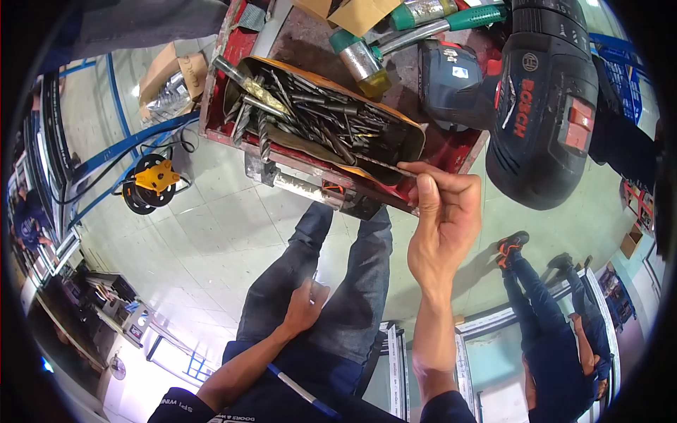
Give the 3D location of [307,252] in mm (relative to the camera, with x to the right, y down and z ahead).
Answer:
(-106, 149, 679)

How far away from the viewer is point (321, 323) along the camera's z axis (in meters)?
0.45

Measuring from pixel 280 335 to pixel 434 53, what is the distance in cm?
52.4

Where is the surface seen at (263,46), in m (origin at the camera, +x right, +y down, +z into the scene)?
(-0.103, -0.213, 0.219)

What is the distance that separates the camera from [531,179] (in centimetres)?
7.7

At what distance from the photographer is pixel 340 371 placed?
37.5 centimetres

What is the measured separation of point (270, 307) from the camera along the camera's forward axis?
458 mm

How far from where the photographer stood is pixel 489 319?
1428mm

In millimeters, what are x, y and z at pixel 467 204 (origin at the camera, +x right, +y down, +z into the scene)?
(109, -1, 165)

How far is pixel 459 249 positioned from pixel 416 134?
0.17m

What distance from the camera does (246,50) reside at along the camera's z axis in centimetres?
22.4

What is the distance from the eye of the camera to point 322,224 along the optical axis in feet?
2.71

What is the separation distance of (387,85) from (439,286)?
23.1 cm

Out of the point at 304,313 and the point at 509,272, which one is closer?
the point at 304,313

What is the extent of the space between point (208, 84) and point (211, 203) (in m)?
1.13

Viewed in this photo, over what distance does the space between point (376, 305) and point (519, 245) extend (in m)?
1.21

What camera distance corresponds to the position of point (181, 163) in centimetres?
100.3

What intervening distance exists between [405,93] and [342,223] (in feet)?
3.11

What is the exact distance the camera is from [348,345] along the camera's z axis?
417 millimetres
